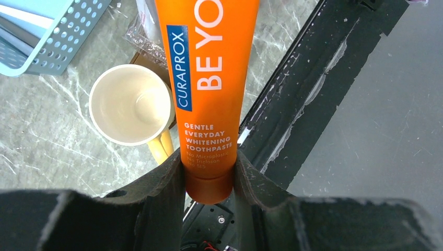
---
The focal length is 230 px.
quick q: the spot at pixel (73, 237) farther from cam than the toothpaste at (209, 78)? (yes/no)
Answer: No
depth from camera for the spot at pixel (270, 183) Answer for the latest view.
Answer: 0.089 m
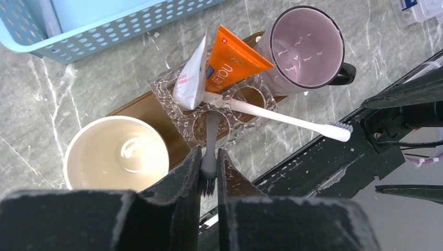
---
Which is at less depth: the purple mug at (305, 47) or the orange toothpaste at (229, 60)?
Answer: The orange toothpaste
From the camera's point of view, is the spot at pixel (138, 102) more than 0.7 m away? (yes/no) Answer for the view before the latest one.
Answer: No
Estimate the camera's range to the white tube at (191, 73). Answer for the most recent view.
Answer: 0.166 m
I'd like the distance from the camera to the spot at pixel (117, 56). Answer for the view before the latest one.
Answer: 0.341 m
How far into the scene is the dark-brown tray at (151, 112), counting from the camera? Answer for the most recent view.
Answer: 0.286 m
